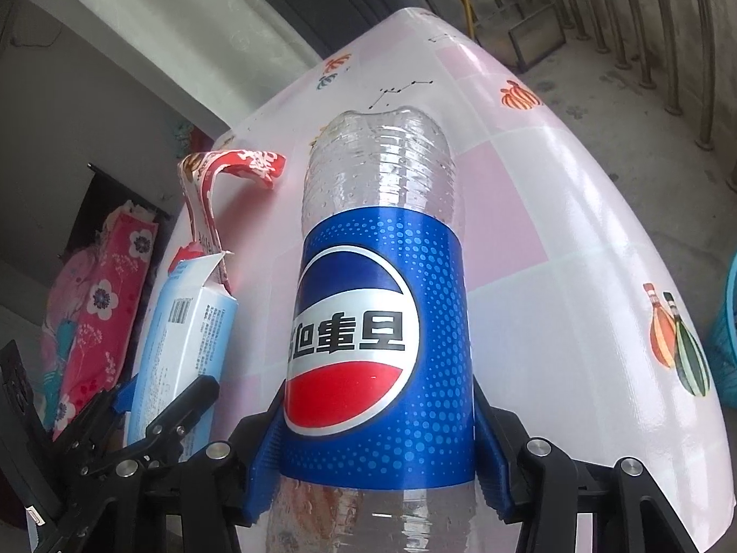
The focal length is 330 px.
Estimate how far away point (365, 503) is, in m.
0.073
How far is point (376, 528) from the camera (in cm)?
7.3
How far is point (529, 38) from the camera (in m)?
0.747
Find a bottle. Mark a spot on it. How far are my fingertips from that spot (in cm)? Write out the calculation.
Where the fingertips would meet: pixel (377, 395), depth ≈ 12.9 cm
Bottle: pixel (392, 439), depth ≈ 7.6 cm
Ahead = object depth - fingertip depth = 7.6 - 12.9 = -5.3 cm
Right of the fingertips ≈ 0.3 cm
Down from the fingertips ≈ -0.4 cm
Total distance = √(ahead² + right² + down²) = √((-5.3)² + 0.3² + (-0.4)²) = 5.3 cm
